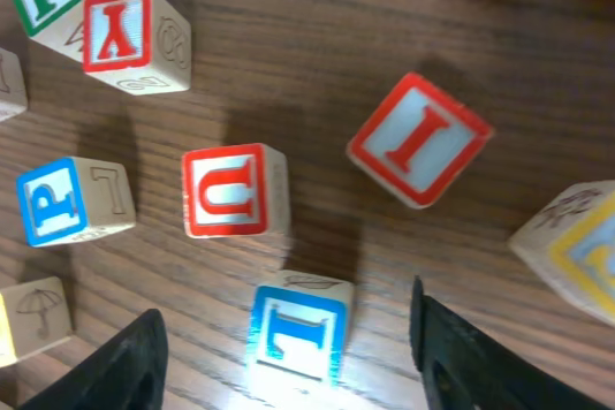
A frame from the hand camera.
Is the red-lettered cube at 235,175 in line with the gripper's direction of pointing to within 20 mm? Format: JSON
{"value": false}
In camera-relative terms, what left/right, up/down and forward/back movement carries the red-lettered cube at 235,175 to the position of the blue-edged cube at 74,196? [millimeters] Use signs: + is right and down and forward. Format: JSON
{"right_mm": -63, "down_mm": 7, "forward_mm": 17}
